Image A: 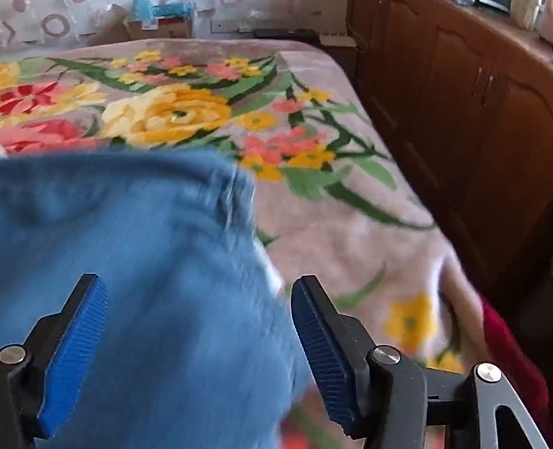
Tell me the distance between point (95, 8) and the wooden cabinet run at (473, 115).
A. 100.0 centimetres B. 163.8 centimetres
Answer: B
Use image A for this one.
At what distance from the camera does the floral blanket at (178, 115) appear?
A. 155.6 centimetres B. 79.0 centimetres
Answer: B
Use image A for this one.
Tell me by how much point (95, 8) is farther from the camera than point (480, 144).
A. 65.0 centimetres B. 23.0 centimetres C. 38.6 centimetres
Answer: C
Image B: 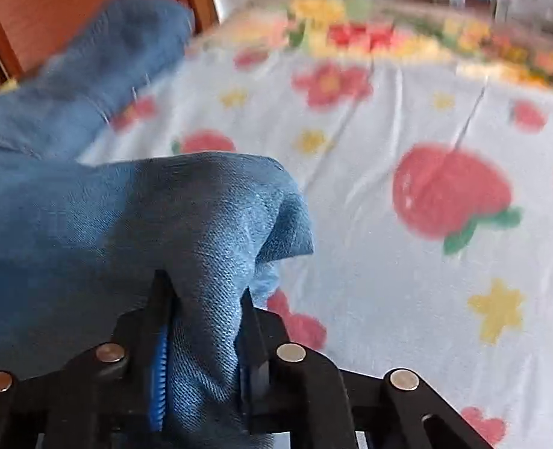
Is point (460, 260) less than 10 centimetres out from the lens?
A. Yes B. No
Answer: B
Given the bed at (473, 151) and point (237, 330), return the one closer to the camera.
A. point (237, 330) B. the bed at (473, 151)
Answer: A
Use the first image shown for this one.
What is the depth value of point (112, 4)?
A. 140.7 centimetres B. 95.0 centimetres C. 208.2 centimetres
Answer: A
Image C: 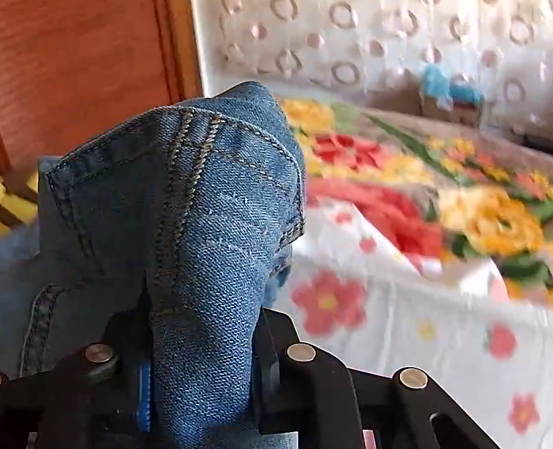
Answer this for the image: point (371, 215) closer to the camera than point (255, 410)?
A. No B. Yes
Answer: A
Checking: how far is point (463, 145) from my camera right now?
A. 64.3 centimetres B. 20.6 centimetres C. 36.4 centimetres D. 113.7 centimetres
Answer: D
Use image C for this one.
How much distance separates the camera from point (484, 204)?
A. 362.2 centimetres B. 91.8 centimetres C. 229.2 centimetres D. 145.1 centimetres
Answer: B
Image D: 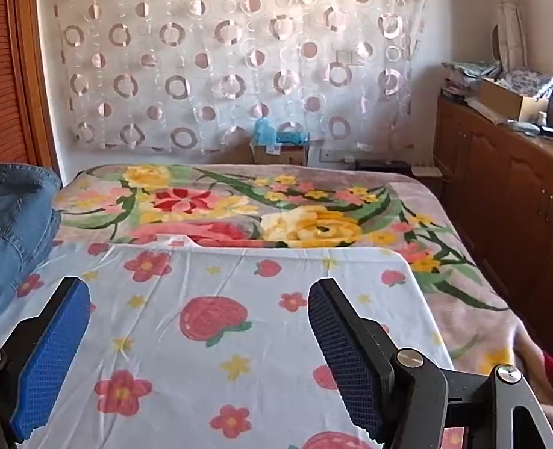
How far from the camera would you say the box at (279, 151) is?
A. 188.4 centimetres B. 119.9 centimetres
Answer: A
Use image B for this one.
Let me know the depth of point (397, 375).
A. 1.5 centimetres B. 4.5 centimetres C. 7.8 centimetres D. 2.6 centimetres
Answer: C
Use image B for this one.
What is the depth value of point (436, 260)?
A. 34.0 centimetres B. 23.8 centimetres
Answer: B
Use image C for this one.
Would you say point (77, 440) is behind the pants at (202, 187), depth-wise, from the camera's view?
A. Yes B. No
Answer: B
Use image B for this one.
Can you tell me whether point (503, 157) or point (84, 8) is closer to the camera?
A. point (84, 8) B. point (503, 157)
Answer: B
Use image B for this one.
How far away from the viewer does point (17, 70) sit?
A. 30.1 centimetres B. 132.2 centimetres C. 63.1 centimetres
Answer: C
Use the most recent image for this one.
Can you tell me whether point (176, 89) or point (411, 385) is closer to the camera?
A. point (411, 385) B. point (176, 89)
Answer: A
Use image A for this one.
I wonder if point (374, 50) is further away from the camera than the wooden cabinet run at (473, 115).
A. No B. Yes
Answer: B
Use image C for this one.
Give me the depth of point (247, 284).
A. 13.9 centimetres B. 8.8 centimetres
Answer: B
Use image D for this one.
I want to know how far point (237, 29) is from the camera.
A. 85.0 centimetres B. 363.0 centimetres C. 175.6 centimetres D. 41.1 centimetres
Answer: C
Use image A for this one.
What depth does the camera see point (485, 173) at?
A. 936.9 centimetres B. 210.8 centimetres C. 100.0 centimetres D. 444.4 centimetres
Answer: C
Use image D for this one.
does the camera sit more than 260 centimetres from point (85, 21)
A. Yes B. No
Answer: B
